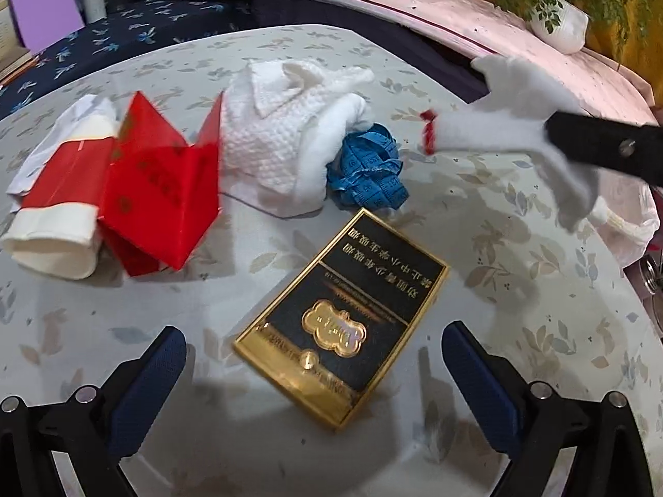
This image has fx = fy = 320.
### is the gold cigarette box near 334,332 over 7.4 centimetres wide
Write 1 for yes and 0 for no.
0

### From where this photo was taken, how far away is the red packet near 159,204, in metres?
It's roughly 0.135 metres from the lens.

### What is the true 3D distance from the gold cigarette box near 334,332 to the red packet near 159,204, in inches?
Roughly 3.8 inches in a straight line.

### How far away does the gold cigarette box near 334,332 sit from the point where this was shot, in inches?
It's about 4.9 inches away.

